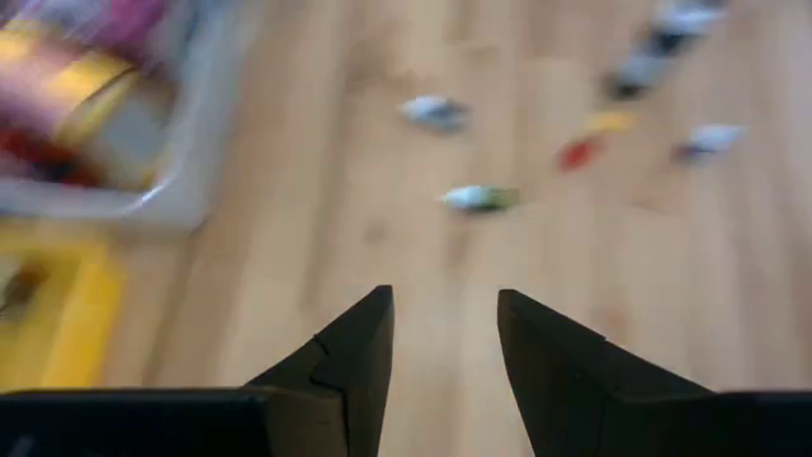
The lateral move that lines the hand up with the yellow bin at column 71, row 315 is 0.209 m left.
